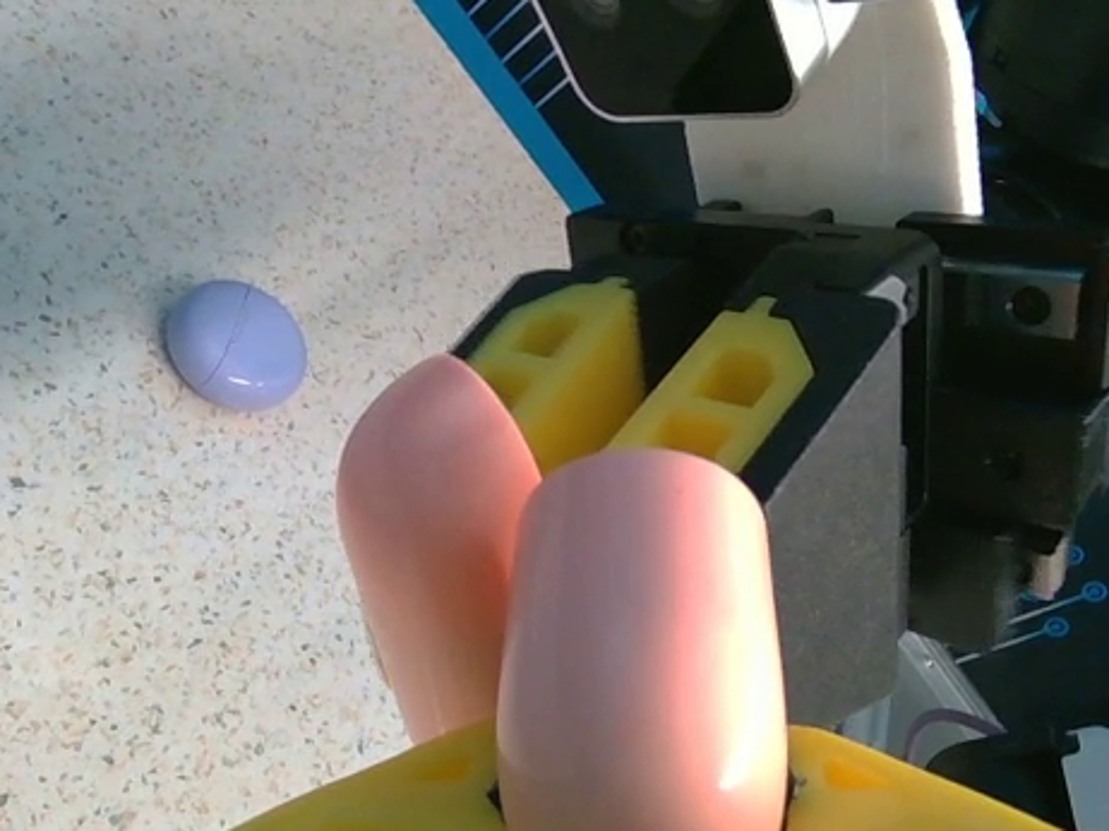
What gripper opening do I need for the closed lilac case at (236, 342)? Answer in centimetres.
5 cm
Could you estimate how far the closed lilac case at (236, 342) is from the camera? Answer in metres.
0.32 m
